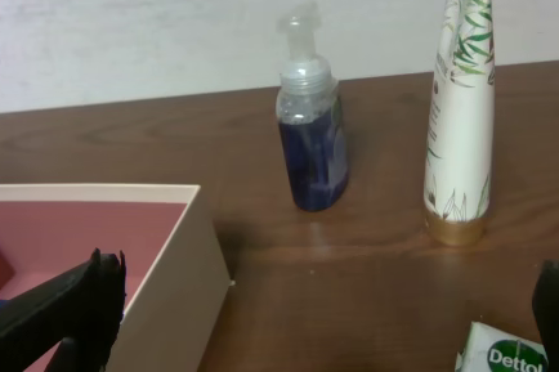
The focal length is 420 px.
[INFO] the small green-and-white Dettol packet at [499, 352] vertical misalignment, end effector frame: 120 mm down.
[INFO] camera-to-small green-and-white Dettol packet at [499, 352] distance: 216 mm.
[INFO] viewer distance to the bottle at [309, 108]: 326 mm.
[INFO] side shift to align with the small green-and-white Dettol packet at [499, 352]: 89 mm right.
[INFO] sideways move to the bottle at [309, 108]: 15 mm left.
